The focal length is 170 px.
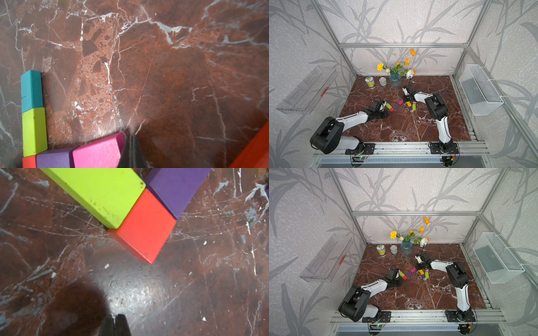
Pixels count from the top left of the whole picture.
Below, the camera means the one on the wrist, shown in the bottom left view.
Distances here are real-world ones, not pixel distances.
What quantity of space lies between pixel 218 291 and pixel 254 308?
0.189ft

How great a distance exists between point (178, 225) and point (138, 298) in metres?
0.056

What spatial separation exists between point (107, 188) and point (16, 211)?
0.046 metres

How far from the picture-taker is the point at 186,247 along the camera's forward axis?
13.4 cm

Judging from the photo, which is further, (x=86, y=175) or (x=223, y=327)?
(x=223, y=327)

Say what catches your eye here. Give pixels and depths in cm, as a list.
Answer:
- red cube (147, 226): 9.6 cm

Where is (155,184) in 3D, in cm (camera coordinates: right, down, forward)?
(1.2, -3.7, 9.5)

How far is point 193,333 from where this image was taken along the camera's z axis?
0.491 feet

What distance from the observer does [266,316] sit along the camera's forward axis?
0.202m

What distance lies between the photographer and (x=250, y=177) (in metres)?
0.163

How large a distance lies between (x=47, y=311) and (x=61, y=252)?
0.030 meters

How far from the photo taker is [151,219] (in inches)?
3.80

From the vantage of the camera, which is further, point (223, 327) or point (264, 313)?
point (264, 313)

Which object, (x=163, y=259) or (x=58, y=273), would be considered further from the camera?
(x=163, y=259)

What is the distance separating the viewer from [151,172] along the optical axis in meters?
0.102

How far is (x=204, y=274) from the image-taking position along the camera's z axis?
14.7cm

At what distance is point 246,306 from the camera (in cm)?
18.2

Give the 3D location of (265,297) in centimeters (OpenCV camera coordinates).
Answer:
(13.2, 4.2, 19.7)
